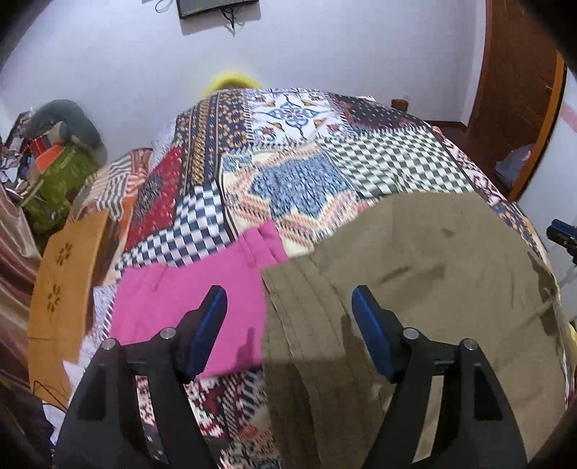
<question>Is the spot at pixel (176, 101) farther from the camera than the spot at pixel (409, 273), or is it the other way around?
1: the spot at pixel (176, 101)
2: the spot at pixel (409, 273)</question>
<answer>1: the spot at pixel (176, 101)</answer>
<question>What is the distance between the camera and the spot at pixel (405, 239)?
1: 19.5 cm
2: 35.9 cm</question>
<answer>1: 19.5 cm</answer>
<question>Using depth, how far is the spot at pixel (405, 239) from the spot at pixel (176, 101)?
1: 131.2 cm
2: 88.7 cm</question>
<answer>1: 131.2 cm</answer>
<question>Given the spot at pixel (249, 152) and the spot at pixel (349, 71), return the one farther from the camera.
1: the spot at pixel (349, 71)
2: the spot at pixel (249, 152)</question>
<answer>1: the spot at pixel (349, 71)</answer>
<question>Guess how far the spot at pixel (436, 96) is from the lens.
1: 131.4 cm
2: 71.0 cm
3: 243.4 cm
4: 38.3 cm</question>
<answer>1: 131.4 cm</answer>
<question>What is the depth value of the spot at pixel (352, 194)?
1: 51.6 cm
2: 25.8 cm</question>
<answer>2: 25.8 cm</answer>
